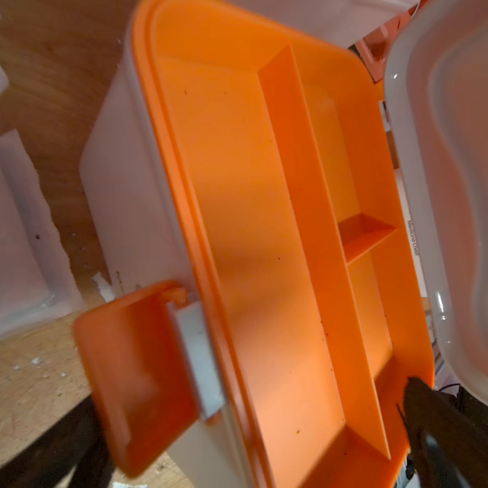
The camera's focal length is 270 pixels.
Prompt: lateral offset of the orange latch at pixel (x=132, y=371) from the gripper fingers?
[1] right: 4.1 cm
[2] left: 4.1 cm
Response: 2

